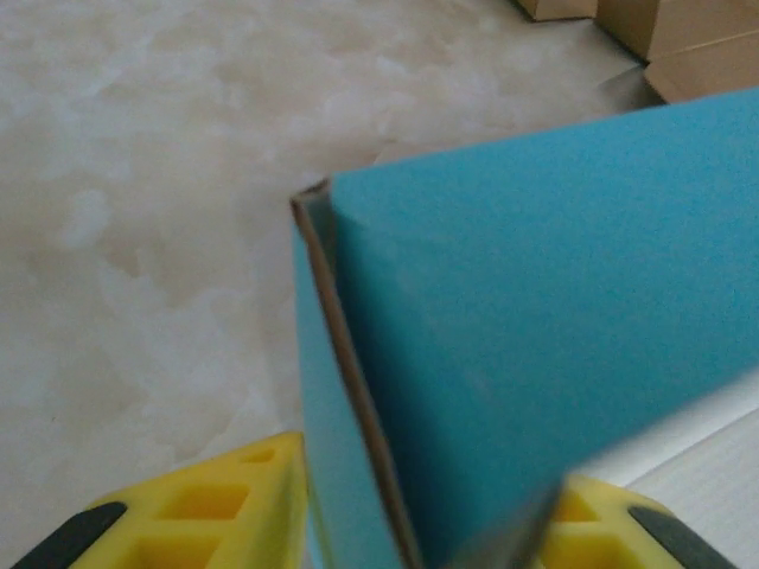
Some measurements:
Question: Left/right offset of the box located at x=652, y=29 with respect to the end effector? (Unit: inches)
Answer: Roughly 6.1 inches right for the box located at x=652, y=29.

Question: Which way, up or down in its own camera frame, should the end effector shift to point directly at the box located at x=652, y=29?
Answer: Move up in the image.

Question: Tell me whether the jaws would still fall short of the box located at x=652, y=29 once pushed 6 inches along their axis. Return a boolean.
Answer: true

